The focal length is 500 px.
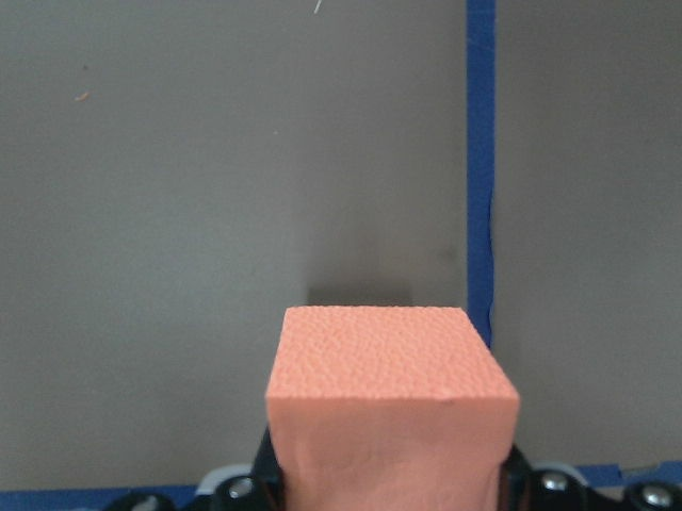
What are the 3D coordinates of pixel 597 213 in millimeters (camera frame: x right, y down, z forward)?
(91, -16, 177)

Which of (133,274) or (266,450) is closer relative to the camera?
(266,450)

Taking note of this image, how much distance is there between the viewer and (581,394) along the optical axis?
0.187 m

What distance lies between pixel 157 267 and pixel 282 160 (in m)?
0.061

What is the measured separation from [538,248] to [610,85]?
61mm

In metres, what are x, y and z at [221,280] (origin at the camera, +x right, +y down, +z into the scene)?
(-0.045, 0.008, 0.183)

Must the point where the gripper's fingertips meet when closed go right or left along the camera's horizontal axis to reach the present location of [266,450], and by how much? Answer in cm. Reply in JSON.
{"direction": "left", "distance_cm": 3.1}

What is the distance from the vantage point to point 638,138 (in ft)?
0.568

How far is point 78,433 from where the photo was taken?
19.3 cm

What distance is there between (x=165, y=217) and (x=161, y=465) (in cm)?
9.8

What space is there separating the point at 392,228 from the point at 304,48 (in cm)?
7.0

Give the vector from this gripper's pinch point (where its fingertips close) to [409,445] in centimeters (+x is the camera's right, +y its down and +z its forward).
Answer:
(0.4, -1.3, -4.2)

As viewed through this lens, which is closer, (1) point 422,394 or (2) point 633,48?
(1) point 422,394

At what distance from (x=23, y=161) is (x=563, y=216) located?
19.5 cm

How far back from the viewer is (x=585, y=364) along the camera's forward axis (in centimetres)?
18.6

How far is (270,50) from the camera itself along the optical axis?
17.0 centimetres

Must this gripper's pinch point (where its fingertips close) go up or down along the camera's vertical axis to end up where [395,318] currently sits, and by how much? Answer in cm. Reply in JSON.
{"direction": "up", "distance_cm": 3.9}

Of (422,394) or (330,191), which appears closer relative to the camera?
(422,394)

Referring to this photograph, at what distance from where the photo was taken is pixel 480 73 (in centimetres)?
17.1

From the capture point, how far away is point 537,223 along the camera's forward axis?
0.178m

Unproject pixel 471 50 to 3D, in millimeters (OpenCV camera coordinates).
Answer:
(44, -71, 170)

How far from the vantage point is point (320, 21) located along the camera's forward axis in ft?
0.554

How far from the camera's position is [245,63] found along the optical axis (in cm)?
17.1

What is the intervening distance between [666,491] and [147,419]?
16.9 centimetres

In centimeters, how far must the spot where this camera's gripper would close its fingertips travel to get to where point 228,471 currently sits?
6.7
